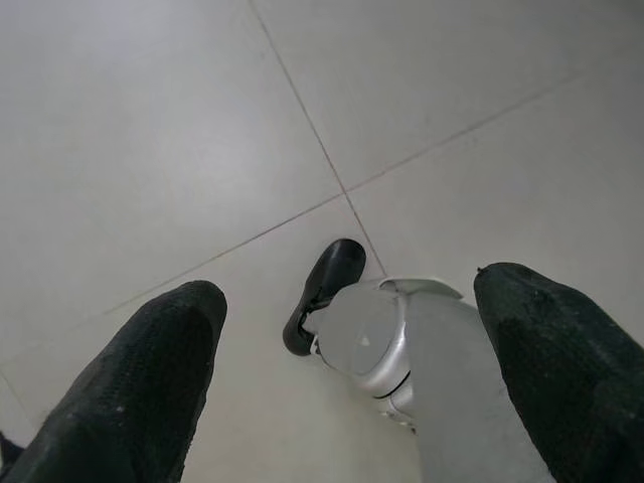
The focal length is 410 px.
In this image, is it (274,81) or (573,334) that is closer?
(573,334)

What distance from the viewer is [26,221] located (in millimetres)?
600

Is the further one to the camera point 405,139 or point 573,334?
point 405,139

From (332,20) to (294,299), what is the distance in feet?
1.405

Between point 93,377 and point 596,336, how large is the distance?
0.261 feet

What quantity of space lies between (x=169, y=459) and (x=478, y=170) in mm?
655

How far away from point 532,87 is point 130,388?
2.480ft

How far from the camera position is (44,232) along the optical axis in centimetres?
60.2

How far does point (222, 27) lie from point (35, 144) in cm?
32.1

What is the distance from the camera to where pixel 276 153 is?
62.3 centimetres

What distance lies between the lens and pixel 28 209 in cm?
59.9

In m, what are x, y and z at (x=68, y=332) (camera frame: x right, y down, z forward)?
(-0.383, 0.133, 0.611)

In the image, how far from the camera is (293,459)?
2.091 feet

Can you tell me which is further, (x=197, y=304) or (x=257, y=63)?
(x=257, y=63)

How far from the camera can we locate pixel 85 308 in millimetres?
610

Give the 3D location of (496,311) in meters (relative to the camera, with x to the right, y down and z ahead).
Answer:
(0.036, 0.015, 0.089)

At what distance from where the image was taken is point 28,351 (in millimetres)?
608

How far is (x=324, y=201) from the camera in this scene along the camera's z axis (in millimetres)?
629

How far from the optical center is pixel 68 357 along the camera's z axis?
0.610m

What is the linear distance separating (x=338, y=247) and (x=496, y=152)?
0.299 m

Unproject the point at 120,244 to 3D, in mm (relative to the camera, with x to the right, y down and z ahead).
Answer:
(-307, 3, 612)
